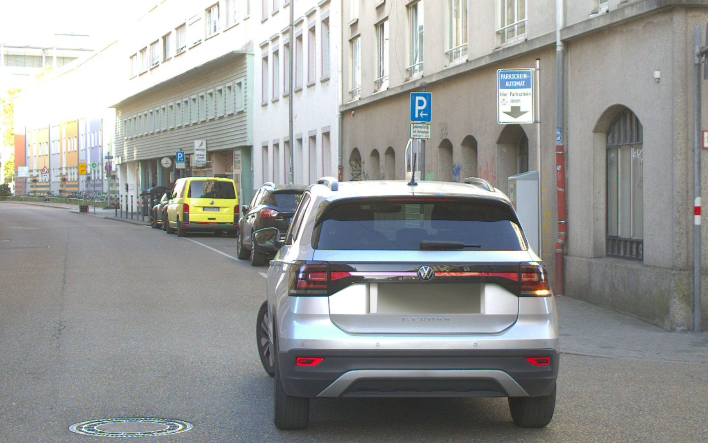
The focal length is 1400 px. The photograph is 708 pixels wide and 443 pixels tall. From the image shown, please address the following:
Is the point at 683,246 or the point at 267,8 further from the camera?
the point at 267,8

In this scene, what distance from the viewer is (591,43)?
18.4 metres

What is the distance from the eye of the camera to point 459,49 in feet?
83.9

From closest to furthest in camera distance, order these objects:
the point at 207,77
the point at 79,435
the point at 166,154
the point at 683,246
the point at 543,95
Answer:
the point at 79,435
the point at 683,246
the point at 543,95
the point at 207,77
the point at 166,154

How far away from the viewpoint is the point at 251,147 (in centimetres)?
5550

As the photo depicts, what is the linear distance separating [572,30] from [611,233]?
283 cm

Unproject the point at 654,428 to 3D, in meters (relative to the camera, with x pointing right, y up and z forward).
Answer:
(1.93, -1.32, 9.04)

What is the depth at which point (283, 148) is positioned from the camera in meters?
48.2

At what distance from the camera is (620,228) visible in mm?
17930

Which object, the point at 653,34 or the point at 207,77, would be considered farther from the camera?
the point at 207,77

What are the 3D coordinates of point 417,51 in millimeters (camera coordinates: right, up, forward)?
(1308, 3476, 28958)

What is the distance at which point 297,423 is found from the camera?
8.17 metres

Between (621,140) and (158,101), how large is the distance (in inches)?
2317

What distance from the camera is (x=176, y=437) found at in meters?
8.74

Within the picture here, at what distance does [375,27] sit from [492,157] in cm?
1120

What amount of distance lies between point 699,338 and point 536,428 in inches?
283

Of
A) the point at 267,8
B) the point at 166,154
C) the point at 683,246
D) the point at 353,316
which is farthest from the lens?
the point at 166,154

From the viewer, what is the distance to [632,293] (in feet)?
55.3

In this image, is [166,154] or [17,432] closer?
[17,432]

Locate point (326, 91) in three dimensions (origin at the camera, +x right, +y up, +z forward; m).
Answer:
(-0.80, 3.74, 40.57)

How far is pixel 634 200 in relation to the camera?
17.5 metres

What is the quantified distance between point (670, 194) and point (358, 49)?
20751 millimetres

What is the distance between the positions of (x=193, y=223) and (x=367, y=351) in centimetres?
3621
